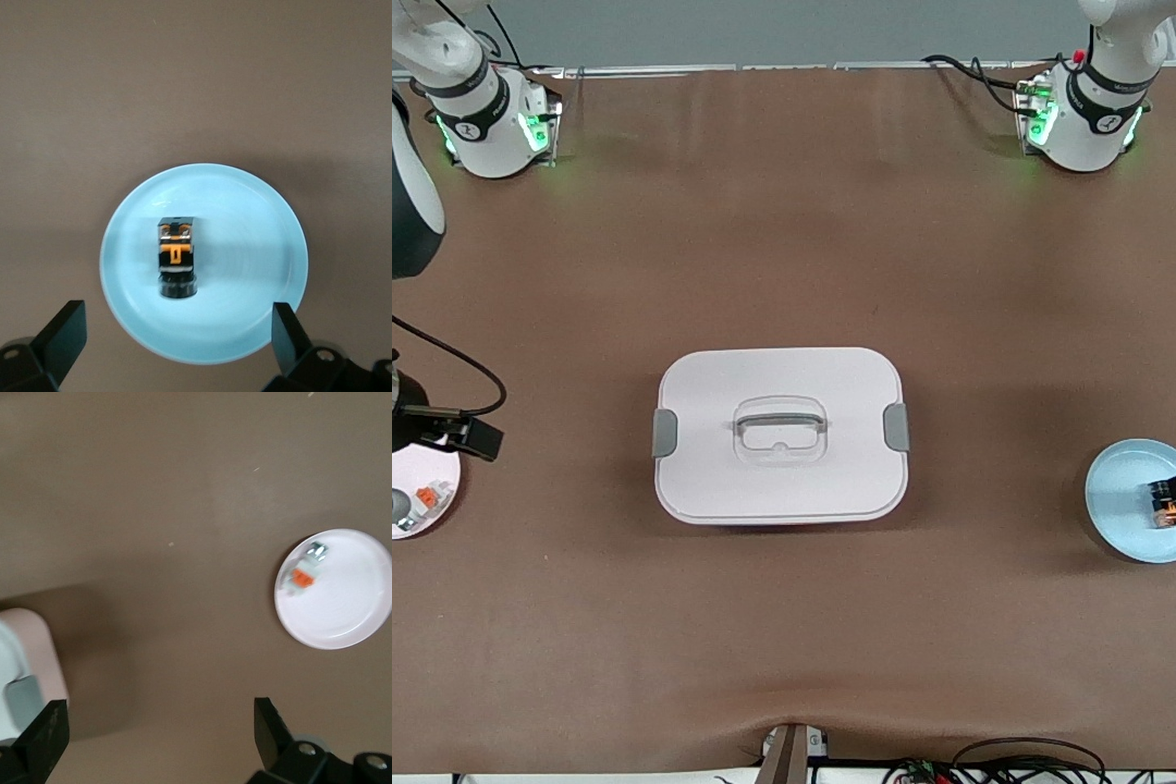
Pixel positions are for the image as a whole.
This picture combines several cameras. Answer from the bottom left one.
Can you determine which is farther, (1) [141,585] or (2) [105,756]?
(2) [105,756]

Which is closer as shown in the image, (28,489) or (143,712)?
(28,489)

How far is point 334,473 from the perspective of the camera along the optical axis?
0.479 meters

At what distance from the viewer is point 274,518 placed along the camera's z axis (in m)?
0.485

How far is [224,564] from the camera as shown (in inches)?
19.35

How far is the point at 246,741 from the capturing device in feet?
1.776

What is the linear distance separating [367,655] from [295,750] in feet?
1.623

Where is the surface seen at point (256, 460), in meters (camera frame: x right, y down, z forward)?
(0.088, -0.189, 0.469)

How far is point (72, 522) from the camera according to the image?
467mm

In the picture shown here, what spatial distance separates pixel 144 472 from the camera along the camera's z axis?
46.3 cm

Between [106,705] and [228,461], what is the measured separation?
0.432 m

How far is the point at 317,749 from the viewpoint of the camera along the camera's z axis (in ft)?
0.343

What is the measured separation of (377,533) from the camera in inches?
19.60

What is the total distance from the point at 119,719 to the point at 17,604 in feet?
0.825

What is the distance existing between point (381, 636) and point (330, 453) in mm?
301

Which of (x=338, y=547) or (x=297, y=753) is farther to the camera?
(x=338, y=547)

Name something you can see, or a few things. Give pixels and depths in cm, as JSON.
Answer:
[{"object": "pink plate", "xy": [336, 588], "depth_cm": 50.6}]

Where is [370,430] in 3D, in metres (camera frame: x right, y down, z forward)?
(0.257, -0.231, 0.473)
